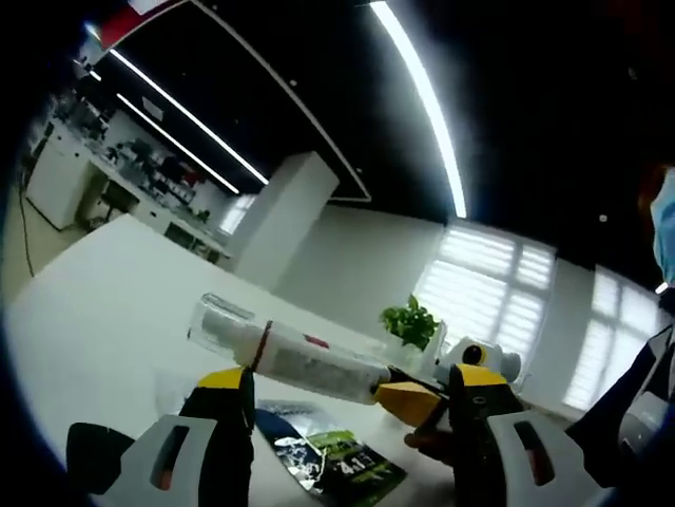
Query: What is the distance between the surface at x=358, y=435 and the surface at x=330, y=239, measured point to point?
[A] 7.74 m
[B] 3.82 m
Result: B
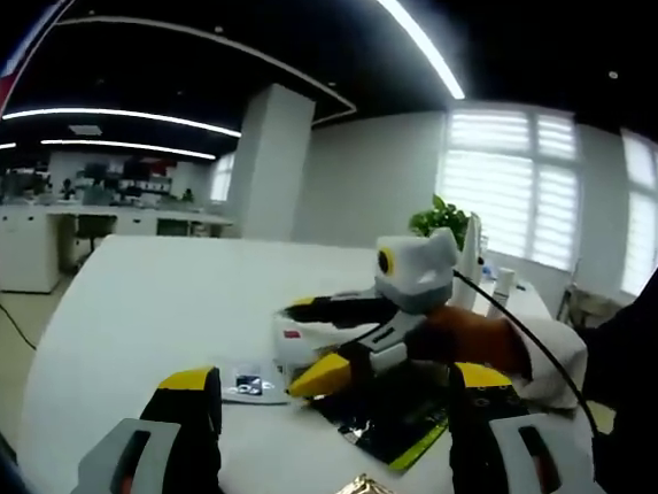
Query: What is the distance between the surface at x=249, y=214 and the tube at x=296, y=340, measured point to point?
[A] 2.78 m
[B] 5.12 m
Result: A
